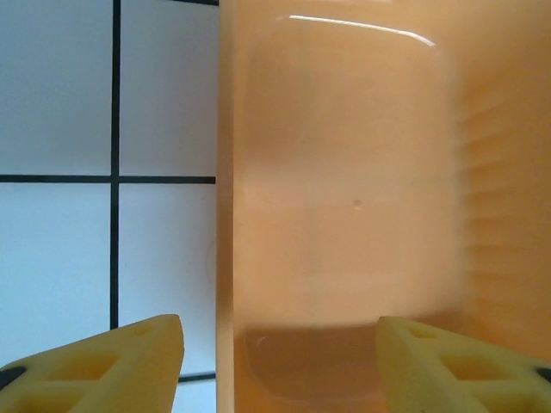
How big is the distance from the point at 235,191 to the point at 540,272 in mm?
155

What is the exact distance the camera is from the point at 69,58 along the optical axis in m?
0.167

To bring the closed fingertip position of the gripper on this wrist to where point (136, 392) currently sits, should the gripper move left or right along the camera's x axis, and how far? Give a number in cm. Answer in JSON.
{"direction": "left", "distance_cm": 2.8}

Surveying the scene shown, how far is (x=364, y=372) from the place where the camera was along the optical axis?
186 millimetres

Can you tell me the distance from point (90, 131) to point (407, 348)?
167 millimetres

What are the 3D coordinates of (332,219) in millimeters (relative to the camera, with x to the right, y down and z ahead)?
(33, 6, 189)

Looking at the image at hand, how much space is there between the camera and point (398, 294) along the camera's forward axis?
0.194 m

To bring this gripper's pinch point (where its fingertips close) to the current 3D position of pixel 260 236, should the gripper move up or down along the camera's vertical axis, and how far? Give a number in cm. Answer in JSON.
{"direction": "up", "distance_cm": 2.0}

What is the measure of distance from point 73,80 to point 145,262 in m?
0.097

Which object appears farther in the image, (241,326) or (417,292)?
(417,292)

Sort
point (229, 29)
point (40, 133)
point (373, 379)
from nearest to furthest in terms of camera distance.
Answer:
point (229, 29) < point (40, 133) < point (373, 379)

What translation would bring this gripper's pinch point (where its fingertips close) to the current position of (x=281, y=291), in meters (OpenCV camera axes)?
(0.003, 0.009, 0.086)

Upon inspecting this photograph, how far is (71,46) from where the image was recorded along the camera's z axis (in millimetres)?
168

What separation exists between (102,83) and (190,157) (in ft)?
0.186

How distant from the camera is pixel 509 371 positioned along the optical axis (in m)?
0.064

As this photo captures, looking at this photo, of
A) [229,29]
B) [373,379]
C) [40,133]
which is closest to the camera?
[229,29]

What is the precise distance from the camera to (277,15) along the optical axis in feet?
0.585

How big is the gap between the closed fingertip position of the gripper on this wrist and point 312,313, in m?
0.093

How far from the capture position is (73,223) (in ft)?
0.532

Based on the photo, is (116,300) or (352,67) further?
(352,67)

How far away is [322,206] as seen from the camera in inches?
7.42

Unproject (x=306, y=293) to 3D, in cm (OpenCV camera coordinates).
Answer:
(1.7, 4.6, 18.2)

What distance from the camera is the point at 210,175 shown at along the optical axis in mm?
179

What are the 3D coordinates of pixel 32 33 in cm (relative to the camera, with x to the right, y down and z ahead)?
(-11.8, -8.6, 16.5)

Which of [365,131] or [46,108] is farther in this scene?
[365,131]

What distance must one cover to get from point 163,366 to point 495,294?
7.14 inches

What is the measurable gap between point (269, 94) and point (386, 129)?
7.3cm
